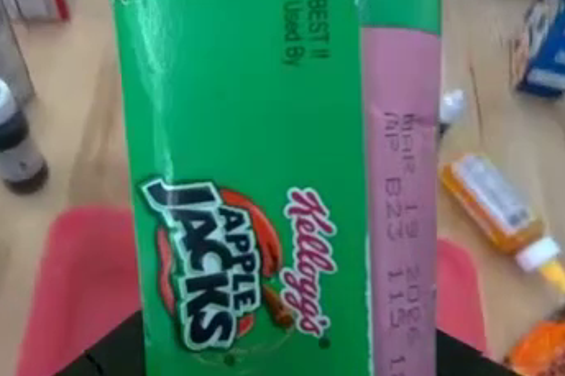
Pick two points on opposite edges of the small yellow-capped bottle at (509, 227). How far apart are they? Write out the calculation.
True size ≈ 3.4 cm
Endpoints: (491, 243), (530, 211)
Size in the image = √((530 − 491)² + (243 − 211)²) = 50 px
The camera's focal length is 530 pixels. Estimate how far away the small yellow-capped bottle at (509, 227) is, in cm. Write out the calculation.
Depth = focal length × true size / size in the image = 530 × 3.4 / 50 = 36.0 cm
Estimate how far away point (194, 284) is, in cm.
6.3
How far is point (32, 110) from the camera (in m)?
0.43
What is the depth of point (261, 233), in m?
0.06
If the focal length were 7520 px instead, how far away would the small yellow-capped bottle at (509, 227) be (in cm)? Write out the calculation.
Depth = focal length × true size / size in the image = 7520 × 3.4 / 50 = 511.4 cm
